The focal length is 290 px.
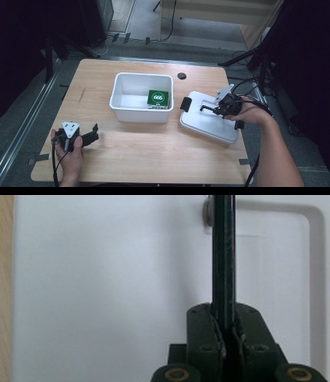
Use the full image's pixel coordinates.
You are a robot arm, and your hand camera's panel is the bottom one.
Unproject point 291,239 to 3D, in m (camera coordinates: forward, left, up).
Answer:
(0.197, -0.087, 0.034)

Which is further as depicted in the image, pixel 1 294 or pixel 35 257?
pixel 1 294

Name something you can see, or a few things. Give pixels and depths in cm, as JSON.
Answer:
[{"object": "black handle", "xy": [222, 232], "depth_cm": 9.6}, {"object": "lid", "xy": [114, 286], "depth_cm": 17.5}]

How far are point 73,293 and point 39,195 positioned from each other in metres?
0.056

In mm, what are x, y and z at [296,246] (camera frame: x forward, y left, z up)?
(197, -91, 29)

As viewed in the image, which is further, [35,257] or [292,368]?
[35,257]

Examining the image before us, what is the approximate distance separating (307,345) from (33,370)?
0.565 ft

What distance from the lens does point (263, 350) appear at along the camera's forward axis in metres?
0.076

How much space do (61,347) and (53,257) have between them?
50 millimetres

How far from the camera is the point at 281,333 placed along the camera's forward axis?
19.0 centimetres

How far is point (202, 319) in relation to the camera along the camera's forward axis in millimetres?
97

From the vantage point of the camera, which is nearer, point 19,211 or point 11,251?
point 19,211

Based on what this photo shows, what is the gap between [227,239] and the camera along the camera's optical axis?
0.095 metres

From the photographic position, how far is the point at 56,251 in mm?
172

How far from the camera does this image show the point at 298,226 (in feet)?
0.650

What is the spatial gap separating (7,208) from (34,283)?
0.197 feet

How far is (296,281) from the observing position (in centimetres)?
19.5

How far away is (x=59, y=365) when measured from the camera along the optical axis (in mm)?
168
